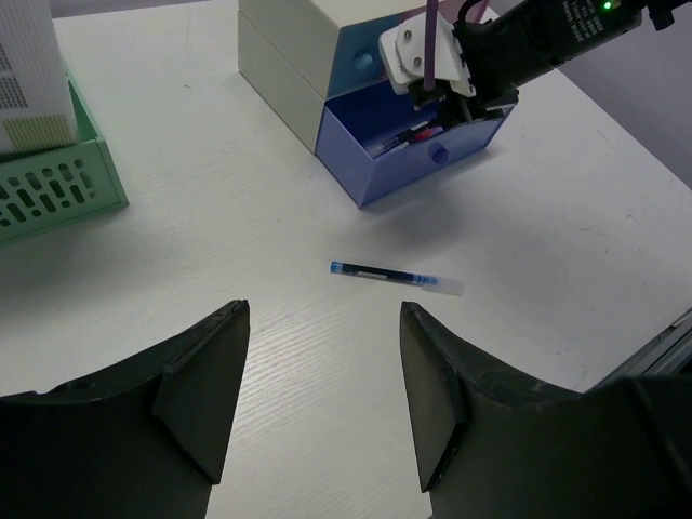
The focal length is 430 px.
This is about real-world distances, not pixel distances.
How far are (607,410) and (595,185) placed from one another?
644mm

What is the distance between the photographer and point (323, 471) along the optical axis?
1.111 feet

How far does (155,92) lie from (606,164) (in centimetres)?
61.9

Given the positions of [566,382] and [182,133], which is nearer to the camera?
[566,382]

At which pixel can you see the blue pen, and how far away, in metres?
(376, 274), 0.437 metres

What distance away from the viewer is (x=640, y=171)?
615mm

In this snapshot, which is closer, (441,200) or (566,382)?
(566,382)

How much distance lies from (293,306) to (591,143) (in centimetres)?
52.3

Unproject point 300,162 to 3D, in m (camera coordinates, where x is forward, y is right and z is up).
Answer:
(0.495, -0.044, 0.118)

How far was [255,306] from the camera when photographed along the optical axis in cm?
39.7

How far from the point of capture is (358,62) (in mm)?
416

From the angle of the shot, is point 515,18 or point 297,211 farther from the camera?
point 297,211

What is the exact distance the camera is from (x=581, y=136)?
628 mm

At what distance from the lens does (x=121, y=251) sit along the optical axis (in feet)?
1.31

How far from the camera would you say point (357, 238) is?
458 millimetres

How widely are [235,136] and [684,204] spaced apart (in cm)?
62.5

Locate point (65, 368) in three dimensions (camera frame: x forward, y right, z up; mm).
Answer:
(339, -220, -84)

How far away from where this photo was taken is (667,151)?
2.183 feet
